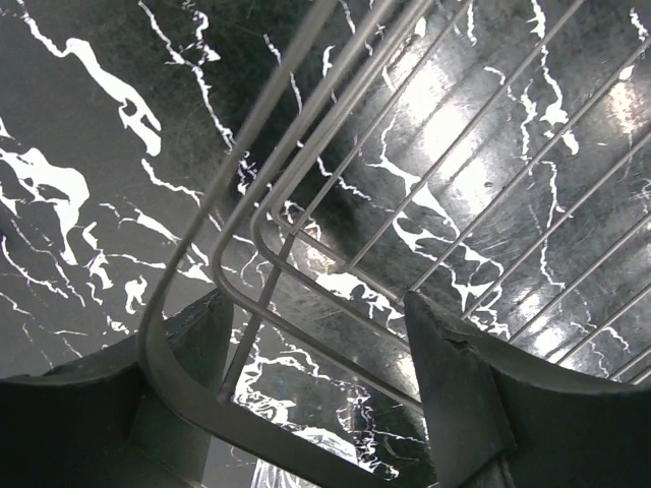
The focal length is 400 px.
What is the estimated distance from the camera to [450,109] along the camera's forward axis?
0.170 m

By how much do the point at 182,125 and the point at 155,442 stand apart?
0.435 feet

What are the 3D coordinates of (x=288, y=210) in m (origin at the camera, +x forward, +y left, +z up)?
(0.187, 0.018, 0.017)

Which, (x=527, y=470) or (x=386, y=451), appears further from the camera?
(x=386, y=451)

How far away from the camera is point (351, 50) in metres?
0.158

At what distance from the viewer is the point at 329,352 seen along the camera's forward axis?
0.725 ft

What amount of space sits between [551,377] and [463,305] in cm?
14.5

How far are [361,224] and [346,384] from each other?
0.101m

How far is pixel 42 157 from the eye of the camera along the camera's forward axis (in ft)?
0.570

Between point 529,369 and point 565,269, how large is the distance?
153 mm

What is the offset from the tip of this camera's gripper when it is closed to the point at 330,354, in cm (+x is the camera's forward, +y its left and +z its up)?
(7.2, -0.4, -4.0)

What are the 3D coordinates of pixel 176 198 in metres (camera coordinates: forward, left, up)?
(0.183, 0.070, 0.023)

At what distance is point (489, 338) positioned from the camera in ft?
0.324

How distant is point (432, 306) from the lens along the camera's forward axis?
0.413 ft

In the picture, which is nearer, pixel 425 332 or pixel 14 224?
pixel 425 332

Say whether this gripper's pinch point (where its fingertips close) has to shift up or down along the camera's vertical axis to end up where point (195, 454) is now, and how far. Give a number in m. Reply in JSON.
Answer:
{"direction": "down", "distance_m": 0.035}

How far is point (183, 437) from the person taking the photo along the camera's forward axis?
0.094m

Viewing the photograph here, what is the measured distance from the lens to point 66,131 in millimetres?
169

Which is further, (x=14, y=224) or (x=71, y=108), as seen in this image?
(x=14, y=224)

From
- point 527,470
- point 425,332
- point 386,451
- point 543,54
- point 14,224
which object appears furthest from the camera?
point 386,451

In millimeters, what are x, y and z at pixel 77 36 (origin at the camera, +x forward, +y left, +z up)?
(155, 98, 84)

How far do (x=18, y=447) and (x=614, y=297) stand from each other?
0.254 meters

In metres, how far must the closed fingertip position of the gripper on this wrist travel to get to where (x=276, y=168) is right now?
0.065

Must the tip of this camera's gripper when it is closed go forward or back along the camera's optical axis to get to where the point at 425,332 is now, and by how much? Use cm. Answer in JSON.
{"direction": "back", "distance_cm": 2.8}

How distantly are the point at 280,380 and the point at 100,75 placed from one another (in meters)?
0.176

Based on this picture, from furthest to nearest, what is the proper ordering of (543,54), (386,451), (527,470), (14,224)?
(386,451)
(14,224)
(543,54)
(527,470)

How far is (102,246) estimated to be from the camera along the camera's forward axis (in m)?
0.192
